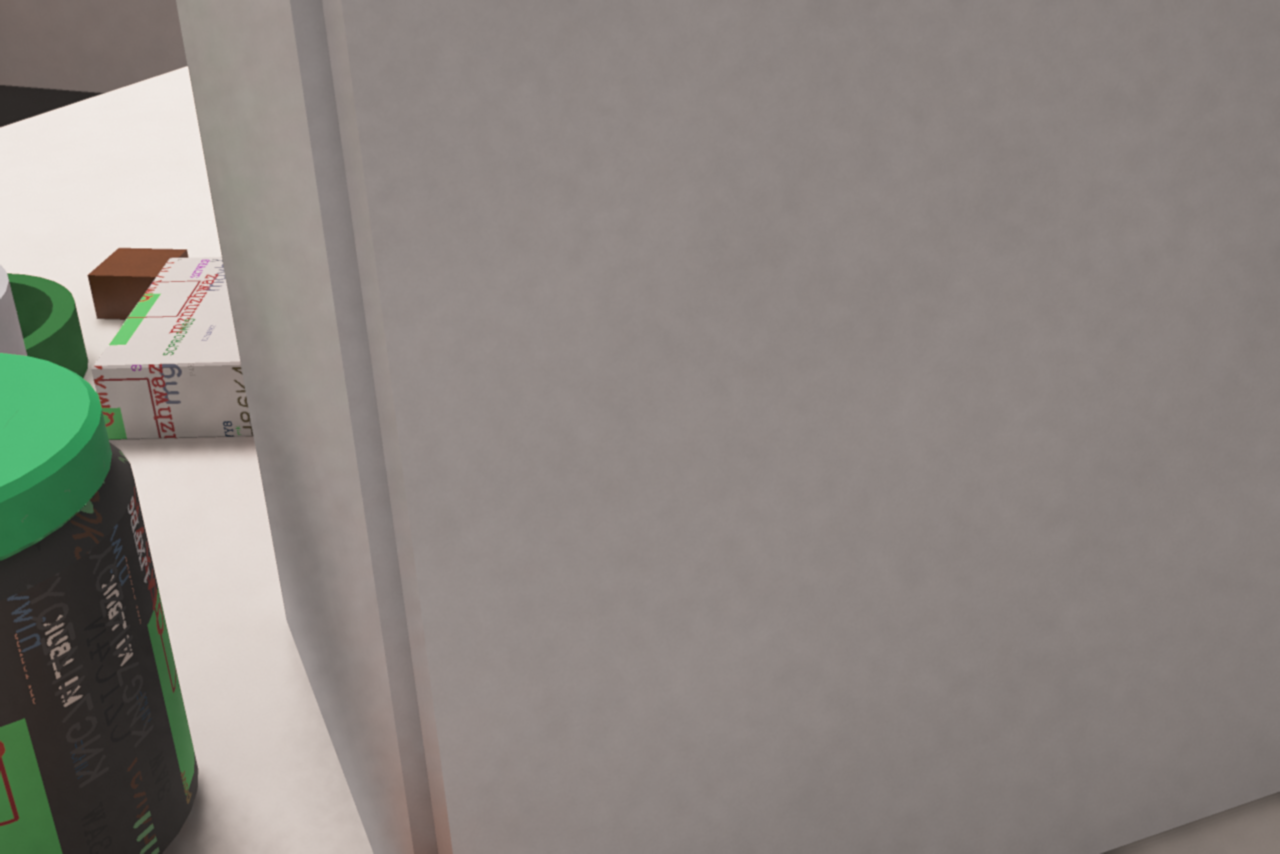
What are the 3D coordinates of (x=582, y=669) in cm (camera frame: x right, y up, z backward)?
(-1.0, -4.2, -28.8)

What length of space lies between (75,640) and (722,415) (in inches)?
5.82

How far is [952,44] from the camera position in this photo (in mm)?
262

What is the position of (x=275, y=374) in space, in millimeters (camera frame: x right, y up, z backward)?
(-78, 11, -355)

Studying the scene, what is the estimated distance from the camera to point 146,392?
0.551 m

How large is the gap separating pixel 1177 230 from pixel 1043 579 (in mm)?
71

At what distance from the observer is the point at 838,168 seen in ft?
0.865

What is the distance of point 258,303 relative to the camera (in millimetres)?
356

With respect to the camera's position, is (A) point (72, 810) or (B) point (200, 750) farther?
(B) point (200, 750)

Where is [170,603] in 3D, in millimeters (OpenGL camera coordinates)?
(-133, -50, -472)

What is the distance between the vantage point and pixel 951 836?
34.3cm

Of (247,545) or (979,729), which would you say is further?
(247,545)

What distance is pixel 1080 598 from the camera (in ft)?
1.072

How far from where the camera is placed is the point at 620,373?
0.265 m

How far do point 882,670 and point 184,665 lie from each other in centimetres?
21.3

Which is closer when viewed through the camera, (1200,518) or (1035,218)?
(1035,218)

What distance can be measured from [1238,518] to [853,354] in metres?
0.104

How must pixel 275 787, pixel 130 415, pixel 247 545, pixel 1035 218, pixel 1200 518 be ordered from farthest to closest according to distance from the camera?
pixel 130 415 > pixel 247 545 > pixel 275 787 > pixel 1200 518 > pixel 1035 218

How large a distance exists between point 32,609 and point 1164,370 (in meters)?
0.221

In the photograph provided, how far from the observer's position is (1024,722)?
336mm

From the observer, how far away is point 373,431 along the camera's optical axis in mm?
269

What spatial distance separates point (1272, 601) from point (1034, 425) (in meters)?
0.085

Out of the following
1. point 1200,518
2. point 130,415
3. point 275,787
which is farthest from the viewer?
point 130,415
